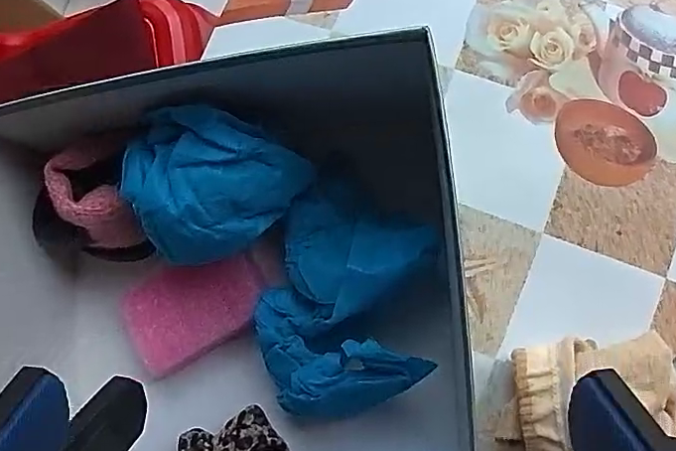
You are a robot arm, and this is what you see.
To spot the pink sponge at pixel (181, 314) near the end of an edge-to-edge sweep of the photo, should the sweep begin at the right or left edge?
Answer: right
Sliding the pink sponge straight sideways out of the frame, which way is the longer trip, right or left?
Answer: right
